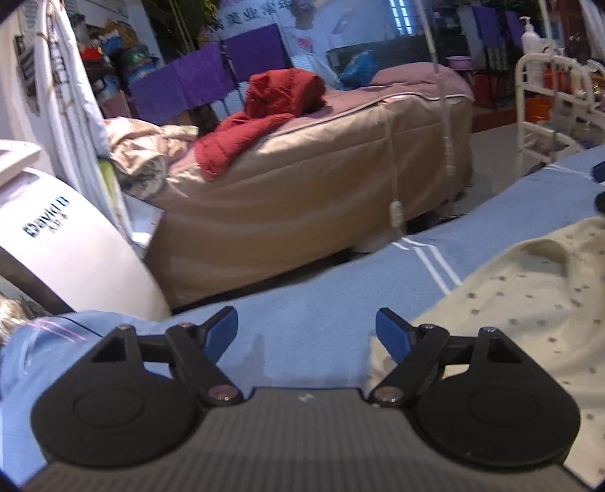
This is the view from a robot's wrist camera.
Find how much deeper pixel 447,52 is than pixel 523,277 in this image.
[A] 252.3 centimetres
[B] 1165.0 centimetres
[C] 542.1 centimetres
A
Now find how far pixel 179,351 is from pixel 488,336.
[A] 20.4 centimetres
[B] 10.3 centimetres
B
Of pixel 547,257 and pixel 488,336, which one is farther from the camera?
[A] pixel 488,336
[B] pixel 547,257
B
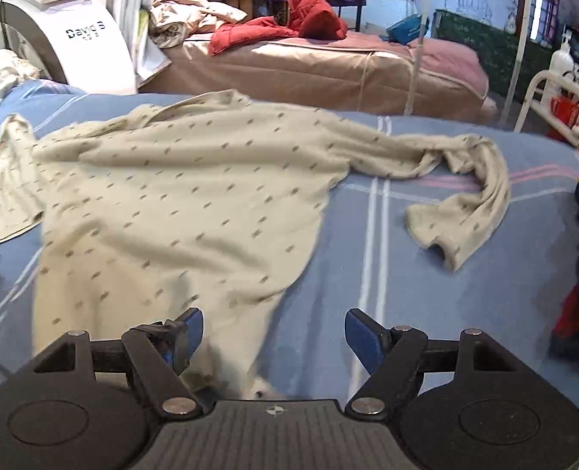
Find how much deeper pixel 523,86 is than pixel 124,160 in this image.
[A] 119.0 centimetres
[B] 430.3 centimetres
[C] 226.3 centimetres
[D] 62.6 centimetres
C
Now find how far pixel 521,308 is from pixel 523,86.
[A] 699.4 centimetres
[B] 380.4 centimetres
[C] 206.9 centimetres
B
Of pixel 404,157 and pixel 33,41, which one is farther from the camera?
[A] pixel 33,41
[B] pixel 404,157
A
